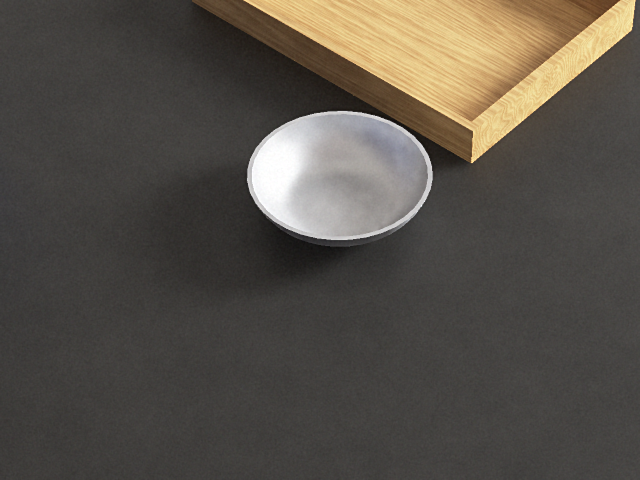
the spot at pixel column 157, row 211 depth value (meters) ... 1.4
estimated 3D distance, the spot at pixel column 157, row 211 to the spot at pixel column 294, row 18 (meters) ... 0.2
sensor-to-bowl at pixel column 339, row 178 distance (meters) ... 1.4
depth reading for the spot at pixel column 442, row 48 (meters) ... 1.5
